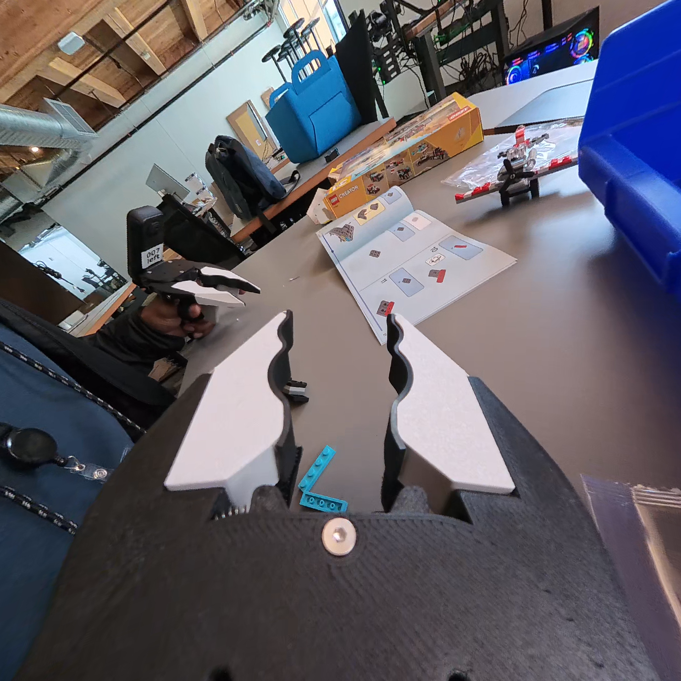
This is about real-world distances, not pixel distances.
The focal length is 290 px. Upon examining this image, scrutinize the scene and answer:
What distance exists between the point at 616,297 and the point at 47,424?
0.426m

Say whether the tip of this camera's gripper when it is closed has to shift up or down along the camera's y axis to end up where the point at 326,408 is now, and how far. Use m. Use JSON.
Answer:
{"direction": "down", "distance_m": 0.069}

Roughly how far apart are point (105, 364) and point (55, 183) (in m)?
7.123

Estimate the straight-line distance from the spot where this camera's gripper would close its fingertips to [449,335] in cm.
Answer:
10.4

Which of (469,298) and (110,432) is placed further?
(110,432)

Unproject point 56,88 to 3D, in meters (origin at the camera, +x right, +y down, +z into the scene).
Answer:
(-4.137, -3.673, 4.158)

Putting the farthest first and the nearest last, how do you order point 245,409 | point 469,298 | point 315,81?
point 315,81
point 469,298
point 245,409

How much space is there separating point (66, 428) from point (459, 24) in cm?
298.8

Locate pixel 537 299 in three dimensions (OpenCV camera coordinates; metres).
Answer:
(0.135, -0.028, 0.195)

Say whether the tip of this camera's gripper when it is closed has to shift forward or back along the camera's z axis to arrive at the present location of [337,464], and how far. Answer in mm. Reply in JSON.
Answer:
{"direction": "forward", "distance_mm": 36}

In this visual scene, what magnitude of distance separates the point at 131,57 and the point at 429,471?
7.499 metres

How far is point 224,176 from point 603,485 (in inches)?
48.15

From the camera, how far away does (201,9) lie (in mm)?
4818

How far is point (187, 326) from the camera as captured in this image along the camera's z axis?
17.63 inches

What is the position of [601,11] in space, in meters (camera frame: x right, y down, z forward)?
(1.762, -2.225, 1.930)

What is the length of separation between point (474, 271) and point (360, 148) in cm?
104.7

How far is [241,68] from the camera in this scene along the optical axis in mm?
4998

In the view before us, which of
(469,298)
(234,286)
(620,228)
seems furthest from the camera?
(234,286)

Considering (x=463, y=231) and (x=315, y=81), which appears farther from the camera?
(x=315, y=81)

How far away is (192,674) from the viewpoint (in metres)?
0.037

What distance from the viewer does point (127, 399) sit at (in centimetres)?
36.3

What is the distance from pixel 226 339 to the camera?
1.398ft

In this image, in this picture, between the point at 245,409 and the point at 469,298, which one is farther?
the point at 469,298

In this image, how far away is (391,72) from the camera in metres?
2.145

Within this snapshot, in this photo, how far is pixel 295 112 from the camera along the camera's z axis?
4.050 ft

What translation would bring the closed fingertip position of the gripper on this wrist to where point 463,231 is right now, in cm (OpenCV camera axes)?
(13.0, -9.8, 14.4)

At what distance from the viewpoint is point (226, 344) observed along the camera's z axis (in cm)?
41.6
